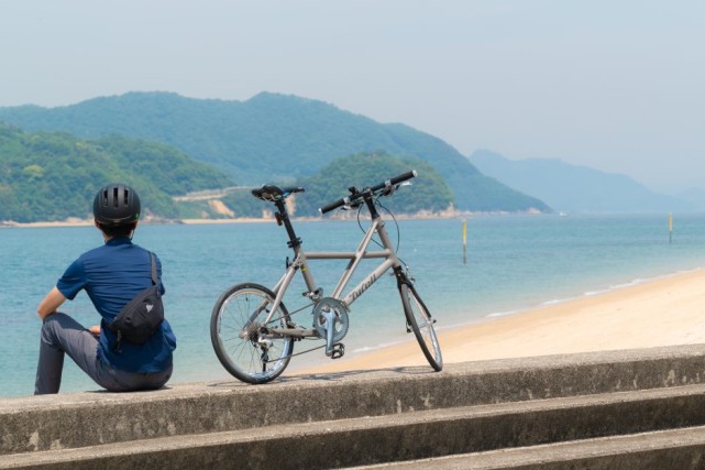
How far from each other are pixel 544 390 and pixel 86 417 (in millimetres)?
2447

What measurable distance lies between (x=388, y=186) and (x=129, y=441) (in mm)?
2635

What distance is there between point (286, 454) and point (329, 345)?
5.22 ft

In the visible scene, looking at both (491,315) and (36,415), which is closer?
(36,415)

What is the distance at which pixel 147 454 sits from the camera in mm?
4566

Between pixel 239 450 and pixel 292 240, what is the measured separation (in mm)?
1920

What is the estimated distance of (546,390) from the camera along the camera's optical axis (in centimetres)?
580

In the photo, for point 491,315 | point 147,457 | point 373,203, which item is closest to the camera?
point 147,457

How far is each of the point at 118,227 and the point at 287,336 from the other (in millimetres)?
1278

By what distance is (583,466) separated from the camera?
514 cm

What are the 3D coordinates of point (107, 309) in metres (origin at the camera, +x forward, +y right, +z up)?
(5.38, -1.22, -0.37)

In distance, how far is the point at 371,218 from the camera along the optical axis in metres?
6.82

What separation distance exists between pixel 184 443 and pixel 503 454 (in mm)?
1560

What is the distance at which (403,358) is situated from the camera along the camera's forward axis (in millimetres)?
23875

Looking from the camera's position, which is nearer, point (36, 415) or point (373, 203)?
point (36, 415)

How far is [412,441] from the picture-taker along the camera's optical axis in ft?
16.9

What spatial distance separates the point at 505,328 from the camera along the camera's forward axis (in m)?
29.5

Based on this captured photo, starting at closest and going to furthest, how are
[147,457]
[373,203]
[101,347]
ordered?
[147,457], [101,347], [373,203]

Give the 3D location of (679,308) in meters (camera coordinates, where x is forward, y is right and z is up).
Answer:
(27.98, 8.40, -1.89)

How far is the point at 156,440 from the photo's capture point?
477 centimetres

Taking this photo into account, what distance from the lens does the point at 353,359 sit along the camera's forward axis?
983 inches

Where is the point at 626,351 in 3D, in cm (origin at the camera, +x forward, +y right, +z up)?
(631, 159, -68)

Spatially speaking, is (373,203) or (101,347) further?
(373,203)
